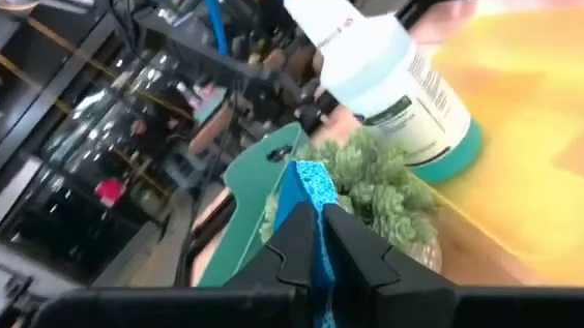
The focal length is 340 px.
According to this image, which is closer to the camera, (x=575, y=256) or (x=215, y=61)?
(x=575, y=256)

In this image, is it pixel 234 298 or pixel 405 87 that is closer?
pixel 234 298

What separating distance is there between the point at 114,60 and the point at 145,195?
1.662m

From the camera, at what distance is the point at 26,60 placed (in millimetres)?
3795

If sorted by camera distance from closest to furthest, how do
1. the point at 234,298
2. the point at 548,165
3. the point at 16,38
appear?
the point at 234,298 → the point at 548,165 → the point at 16,38

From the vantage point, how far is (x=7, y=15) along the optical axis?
11.847ft

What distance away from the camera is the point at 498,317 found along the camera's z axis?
0.036 meters

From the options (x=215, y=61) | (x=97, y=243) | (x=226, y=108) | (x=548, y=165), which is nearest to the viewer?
(x=548, y=165)

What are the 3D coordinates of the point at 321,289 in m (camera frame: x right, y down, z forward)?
(0.007, 0.032, 0.086)

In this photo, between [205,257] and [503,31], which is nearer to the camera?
[503,31]

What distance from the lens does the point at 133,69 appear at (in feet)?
12.875

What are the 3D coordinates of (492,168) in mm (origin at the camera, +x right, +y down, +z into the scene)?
(185, 4, 309)

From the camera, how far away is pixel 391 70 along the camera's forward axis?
278mm

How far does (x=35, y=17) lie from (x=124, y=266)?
317.6cm

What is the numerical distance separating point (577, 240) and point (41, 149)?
16.404 feet

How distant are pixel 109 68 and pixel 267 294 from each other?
181.58 inches

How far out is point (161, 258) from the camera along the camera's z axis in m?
3.607

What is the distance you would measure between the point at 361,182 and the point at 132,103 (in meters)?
4.246

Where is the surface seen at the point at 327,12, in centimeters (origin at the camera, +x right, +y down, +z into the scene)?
(2.9, -12.4, 27.4)

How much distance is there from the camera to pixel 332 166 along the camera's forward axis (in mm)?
255

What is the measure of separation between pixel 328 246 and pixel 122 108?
4.406 m

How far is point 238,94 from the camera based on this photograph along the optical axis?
2.185 ft

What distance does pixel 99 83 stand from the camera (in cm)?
397.0
